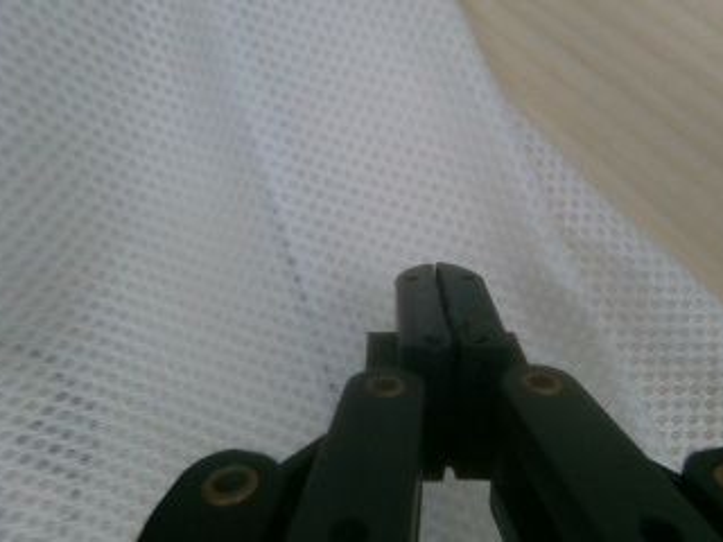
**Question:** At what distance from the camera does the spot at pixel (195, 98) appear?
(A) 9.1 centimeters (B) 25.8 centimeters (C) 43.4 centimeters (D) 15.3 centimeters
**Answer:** (D)

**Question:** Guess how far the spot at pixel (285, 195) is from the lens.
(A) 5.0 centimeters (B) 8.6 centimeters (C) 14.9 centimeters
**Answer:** (C)

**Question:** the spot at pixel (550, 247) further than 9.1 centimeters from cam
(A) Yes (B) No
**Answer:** (A)

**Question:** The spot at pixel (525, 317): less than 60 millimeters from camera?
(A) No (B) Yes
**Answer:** (A)

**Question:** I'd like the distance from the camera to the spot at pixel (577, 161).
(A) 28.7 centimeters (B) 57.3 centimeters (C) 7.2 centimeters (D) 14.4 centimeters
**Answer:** (D)

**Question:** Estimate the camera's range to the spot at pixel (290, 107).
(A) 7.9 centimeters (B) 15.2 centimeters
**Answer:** (B)

